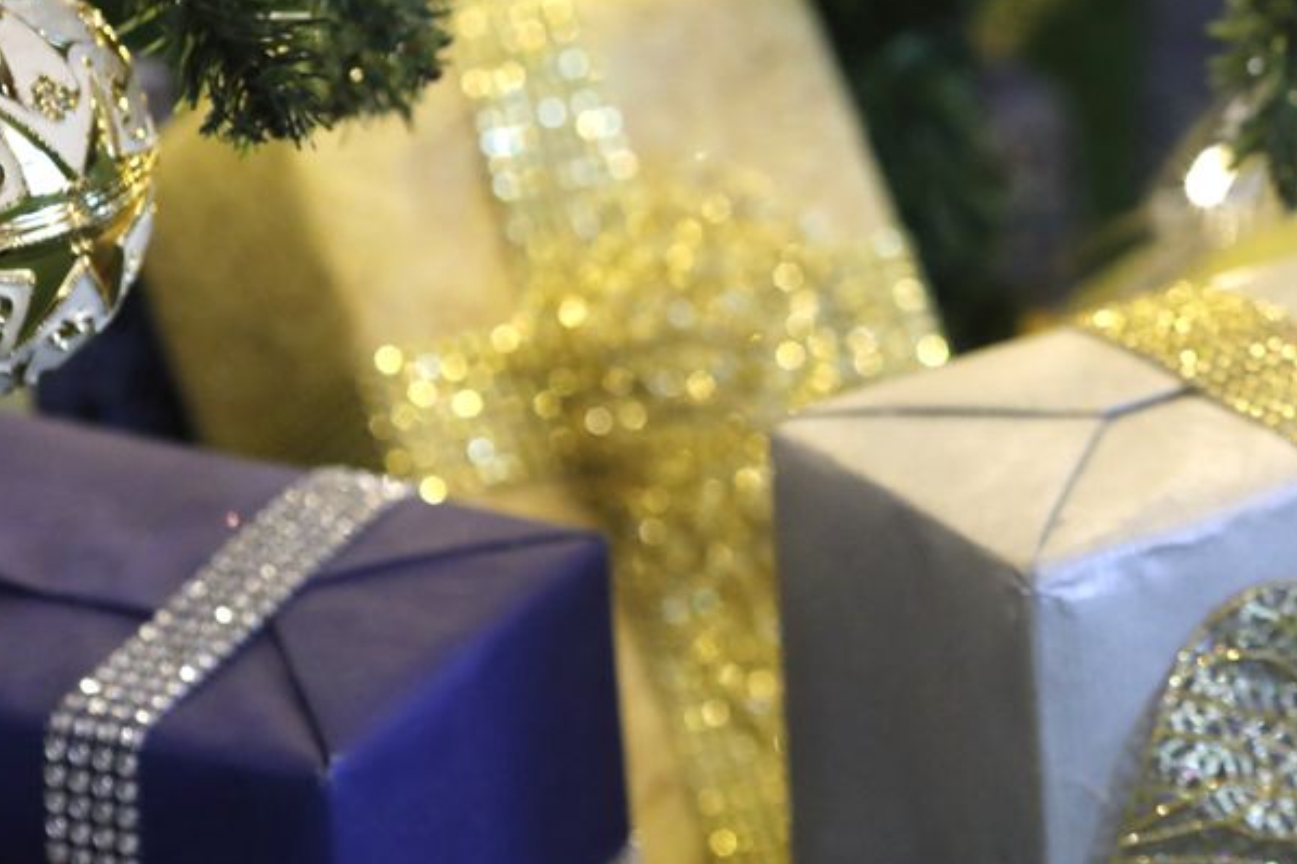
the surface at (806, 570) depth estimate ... 0.727 metres
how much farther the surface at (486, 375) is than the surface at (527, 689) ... 0.137 metres
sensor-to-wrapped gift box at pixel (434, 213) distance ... 0.866 metres
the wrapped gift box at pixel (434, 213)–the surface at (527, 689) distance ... 0.172 metres
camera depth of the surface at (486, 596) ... 0.717 metres
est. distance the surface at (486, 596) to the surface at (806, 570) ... 0.055 metres
